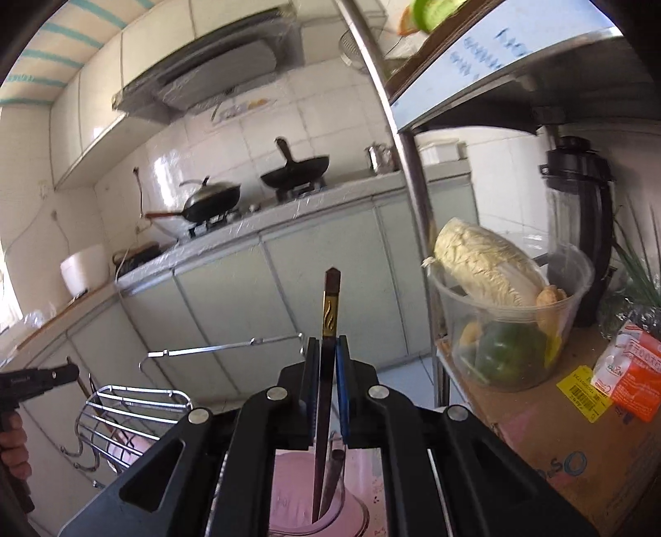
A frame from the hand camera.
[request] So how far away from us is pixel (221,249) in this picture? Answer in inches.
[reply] Looks like 33.0 inches.
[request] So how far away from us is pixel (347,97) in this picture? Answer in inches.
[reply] Looks like 44.2 inches.
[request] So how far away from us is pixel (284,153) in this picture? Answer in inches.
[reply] Looks like 30.2 inches.
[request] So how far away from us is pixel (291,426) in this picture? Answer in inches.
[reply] Looks like 2.7 inches.
